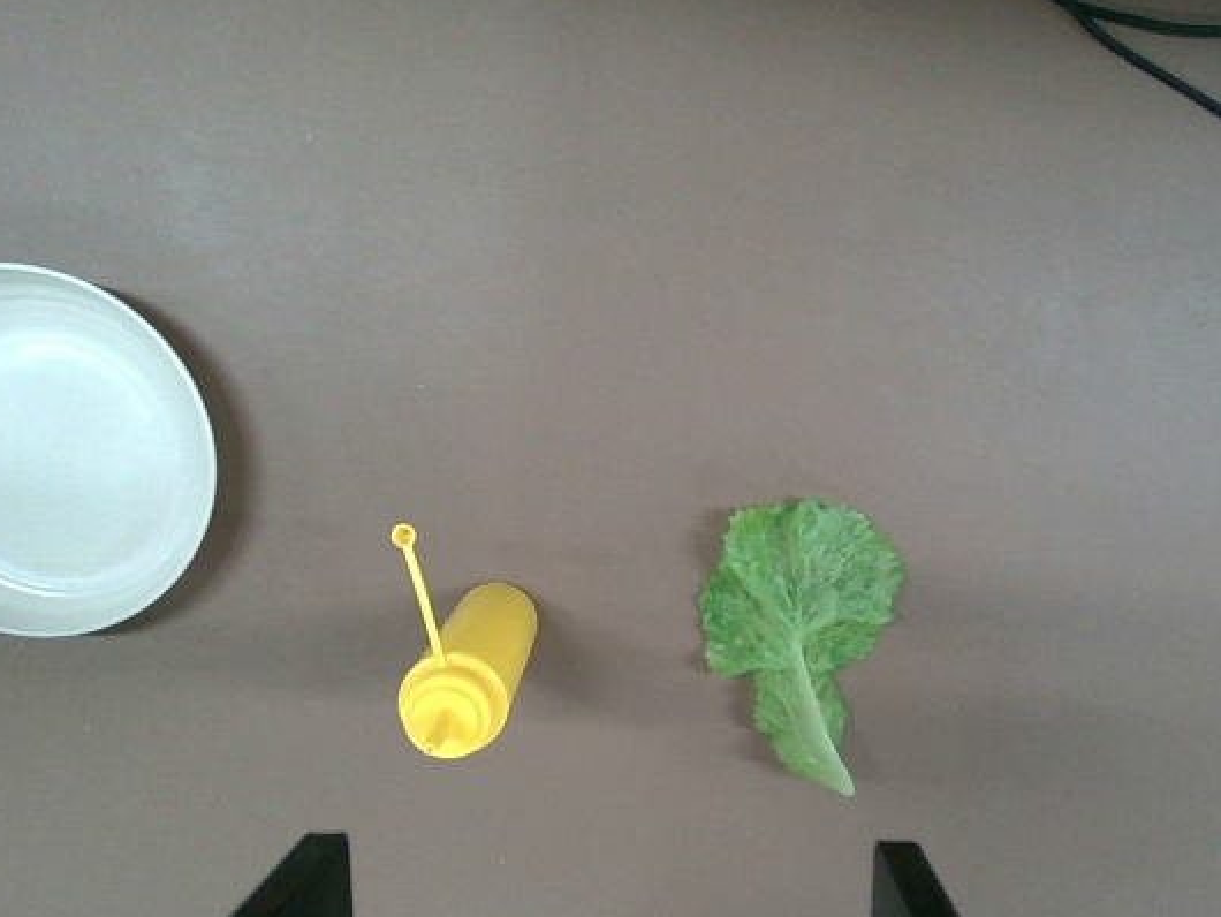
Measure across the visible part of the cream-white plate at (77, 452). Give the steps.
True size: about 19.2 cm
Opposite edges: (76, 279), (76, 632)
Size in the image = 632 - 279 = 353 px
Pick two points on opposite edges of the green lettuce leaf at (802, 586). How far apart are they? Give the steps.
True size: about 14.0 cm
Opposite edges: (768, 735), (822, 502)
Size in the image = sqrt((822 - 768)^2 + (735 - 502)^2) = 239 px
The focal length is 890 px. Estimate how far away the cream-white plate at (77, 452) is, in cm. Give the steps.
Depth = focal length * true size / size in the image = 890 * 19.2 / 353 = 48.4 cm
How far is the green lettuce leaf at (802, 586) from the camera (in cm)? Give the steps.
Depth = focal length * true size / size in the image = 890 * 14.0 / 239 = 52.1 cm
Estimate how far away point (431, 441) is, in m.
0.505
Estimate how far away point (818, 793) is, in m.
0.556
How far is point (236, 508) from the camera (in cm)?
50.6
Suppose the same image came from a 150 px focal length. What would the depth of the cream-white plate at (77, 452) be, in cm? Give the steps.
Depth = focal length * true size / size in the image = 150 * 19.2 / 353 = 8.2 cm
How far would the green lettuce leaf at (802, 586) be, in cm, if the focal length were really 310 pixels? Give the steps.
Depth = focal length * true size / size in the image = 310 * 14.0 / 239 = 18.2 cm
